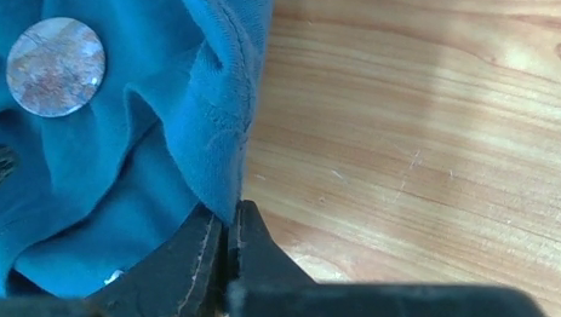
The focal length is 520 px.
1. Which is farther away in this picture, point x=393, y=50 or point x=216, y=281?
Point x=393, y=50.
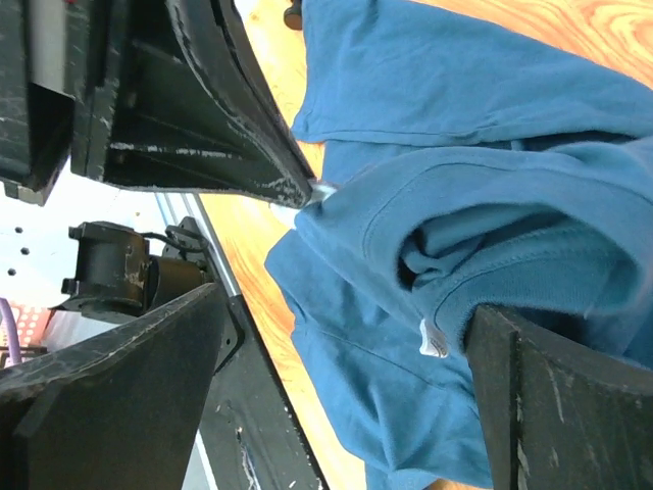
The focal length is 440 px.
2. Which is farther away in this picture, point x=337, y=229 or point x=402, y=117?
Point x=402, y=117.
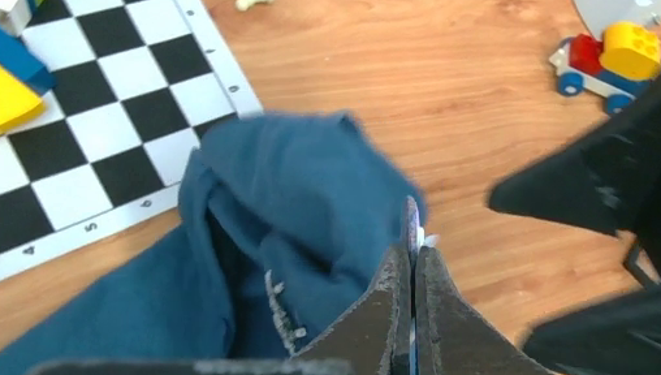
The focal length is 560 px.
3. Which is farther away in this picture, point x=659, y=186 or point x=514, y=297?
Point x=514, y=297.
